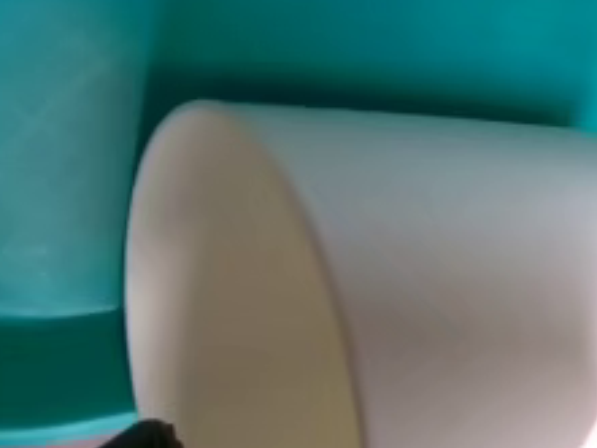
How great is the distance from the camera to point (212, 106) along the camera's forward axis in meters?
0.115

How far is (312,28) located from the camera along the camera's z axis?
0.465ft

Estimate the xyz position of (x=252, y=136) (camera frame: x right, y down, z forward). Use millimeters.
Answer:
(-5, -10, 105)

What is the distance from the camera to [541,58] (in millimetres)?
159

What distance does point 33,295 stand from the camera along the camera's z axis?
0.523 ft

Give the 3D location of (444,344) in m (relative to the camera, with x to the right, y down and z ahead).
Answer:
(0.015, 0.013, 0.092)

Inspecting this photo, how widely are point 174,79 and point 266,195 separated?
0.149ft

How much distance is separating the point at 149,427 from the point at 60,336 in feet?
0.241

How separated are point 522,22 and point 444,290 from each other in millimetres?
76

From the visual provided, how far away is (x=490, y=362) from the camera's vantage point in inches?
3.72

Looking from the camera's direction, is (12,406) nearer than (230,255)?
No

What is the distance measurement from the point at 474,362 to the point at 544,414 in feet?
0.042

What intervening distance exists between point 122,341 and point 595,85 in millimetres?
101

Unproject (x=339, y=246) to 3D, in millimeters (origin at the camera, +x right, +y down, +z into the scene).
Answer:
(4, 2, 93)

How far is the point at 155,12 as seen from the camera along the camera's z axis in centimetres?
13.2

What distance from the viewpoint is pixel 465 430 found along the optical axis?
0.093 m

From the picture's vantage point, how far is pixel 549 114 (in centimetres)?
16.8

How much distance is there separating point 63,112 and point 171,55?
1.8 cm

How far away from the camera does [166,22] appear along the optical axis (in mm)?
134
